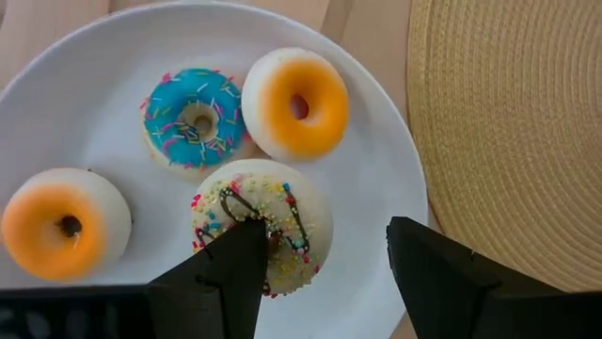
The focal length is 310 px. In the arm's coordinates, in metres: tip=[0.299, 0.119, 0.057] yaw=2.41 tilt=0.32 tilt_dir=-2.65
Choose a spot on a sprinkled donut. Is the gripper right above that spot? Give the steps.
Sprinkled donut: pixel (268, 221)
Going straight down, the gripper lands at: (331, 225)
Offset right in the image ≈ -0.022 m
Offset up in the image ≈ 0.005 m
Image right, in the arm's axes = (cos(yaw), sin(yaw)) = (cos(2.41), sin(2.41)) = (-0.744, 0.668)
Image up, in the arm's axes = (-sin(yaw), cos(yaw)) = (-0.668, -0.744)
Move = offset right × image right + offset up × image up = -0.022 × (-0.744, 0.668) + 0.005 × (-0.668, -0.744) = (0.013, -0.018) m
Target = tip + move = (0.299, 0.119) + (0.013, -0.018) = (0.312, 0.101) m
Distance to move = √(0.013² + (-0.018)²) = 0.022 m
Lined up (within 0.02 m)? 0.022 ≥ 0.02, so no
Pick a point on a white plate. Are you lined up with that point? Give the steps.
White plate: pixel (377, 169)
Going straight down, the gripper lands at: (331, 225)
Offset right in the image ≈ 0.033 m
Offset up in the image ≈ 0.017 m
Image right, in the arm's axes = (cos(yaw), sin(yaw)) = (cos(2.41), sin(2.41)) = (-0.744, 0.668)
Image up, in the arm's axes = (-sin(yaw), cos(yaw)) = (-0.668, -0.744)
Move = offset right × image right + offset up × image up = 0.033 × (-0.744, 0.668) + 0.017 × (-0.668, -0.744) = (-0.036, 0.009) m
Target = tip + move = (0.299, 0.119) + (-0.036, 0.009) = (0.263, 0.128) m
Distance to move = √((-0.036)² + 0.009²) = 0.037 m
Lined up (within 0.02 m)? 0.037 ≥ 0.02, so no
